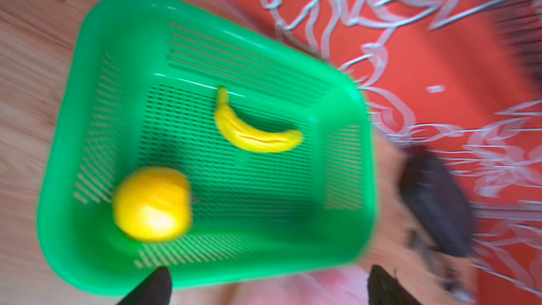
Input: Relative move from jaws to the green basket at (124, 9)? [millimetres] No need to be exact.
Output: Left by 133mm, up by 114mm and forward by 179mm
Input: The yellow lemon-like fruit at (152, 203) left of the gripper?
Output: Yes
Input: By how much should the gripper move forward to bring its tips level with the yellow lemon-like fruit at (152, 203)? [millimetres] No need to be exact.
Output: Around 100mm
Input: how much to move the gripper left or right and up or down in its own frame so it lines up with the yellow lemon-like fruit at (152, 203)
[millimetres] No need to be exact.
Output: Left by 107mm and down by 39mm
